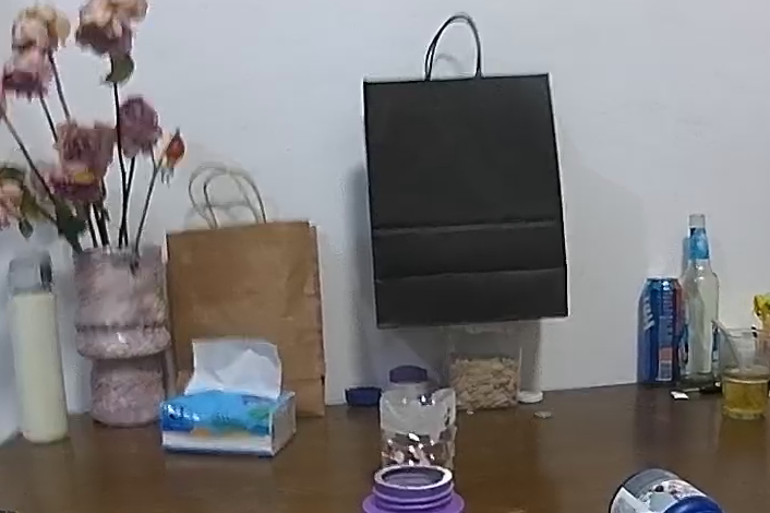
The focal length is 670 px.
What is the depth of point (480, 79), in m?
0.821
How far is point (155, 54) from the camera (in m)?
0.930
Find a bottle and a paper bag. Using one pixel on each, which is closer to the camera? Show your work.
Bottle: at (28, 274), depth ≈ 77.2 cm
Paper bag: at (247, 279), depth ≈ 90.9 cm
Depths: 77.2 < 90.9
Closer to the camera: bottle
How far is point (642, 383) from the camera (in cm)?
98.1
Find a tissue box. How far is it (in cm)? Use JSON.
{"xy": [209, 421], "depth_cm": 72.9}
